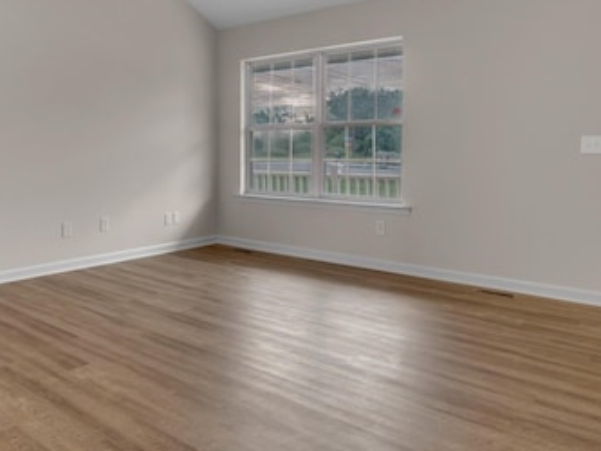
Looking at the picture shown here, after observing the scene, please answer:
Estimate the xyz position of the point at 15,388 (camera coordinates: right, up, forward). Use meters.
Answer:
(-1.39, -0.79, 2.56)

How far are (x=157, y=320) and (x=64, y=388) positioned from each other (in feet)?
3.68

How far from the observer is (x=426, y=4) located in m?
4.93

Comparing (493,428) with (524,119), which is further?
(524,119)

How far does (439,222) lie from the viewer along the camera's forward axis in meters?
5.11

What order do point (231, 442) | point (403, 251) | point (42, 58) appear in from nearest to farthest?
point (231, 442) → point (42, 58) → point (403, 251)

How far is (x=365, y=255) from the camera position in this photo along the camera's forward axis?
18.2 ft

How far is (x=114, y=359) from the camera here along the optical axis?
2.98 m

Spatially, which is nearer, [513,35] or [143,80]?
[513,35]

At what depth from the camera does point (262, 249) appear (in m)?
6.27

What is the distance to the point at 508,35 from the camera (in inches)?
181

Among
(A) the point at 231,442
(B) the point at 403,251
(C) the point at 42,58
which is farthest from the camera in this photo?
(B) the point at 403,251

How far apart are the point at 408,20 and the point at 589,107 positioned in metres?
1.62

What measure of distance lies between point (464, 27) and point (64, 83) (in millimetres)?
3542

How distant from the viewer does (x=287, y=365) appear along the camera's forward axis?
306 cm

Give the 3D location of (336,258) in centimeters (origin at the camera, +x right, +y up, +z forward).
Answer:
(32, -32, 573)

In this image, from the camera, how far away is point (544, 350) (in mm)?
3487

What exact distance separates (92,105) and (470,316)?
145 inches

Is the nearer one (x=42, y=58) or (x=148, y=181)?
(x=42, y=58)

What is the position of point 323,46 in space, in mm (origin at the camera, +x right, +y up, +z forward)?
(218, 1836, 5565)

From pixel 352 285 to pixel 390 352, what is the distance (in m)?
1.51

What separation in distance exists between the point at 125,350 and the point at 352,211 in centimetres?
302

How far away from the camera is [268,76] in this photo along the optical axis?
617 centimetres
